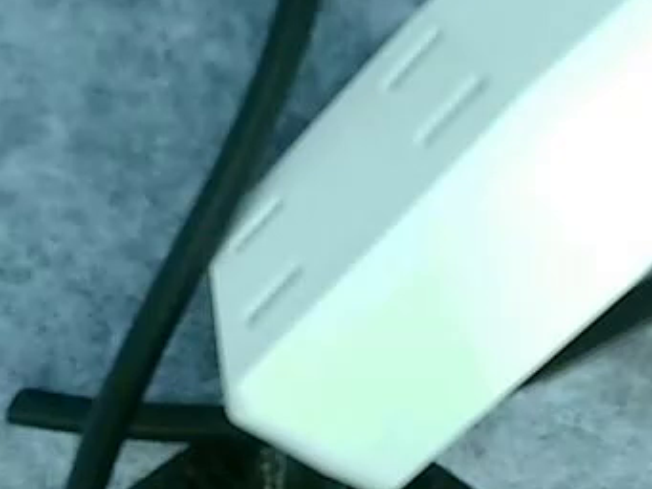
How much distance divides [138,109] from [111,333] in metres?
0.032

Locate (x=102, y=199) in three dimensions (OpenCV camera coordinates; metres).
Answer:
(-0.027, -0.006, 0.109)

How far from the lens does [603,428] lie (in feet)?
0.348

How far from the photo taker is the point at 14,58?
10.2 centimetres

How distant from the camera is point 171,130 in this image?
104 millimetres

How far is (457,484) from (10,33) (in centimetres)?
7.4

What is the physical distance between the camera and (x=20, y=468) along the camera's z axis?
129 mm

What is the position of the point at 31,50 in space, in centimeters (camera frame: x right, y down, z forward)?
(-3.3, -2.2, 10.1)

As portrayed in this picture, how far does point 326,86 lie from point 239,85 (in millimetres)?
10

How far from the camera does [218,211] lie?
0.099 metres

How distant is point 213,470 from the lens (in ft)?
0.352

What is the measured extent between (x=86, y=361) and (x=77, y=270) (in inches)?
0.56

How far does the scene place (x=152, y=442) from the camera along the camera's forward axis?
0.124 meters

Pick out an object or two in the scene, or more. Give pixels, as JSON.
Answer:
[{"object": "white outlet socket", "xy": [486, 180]}]

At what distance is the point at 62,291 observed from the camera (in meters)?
0.115
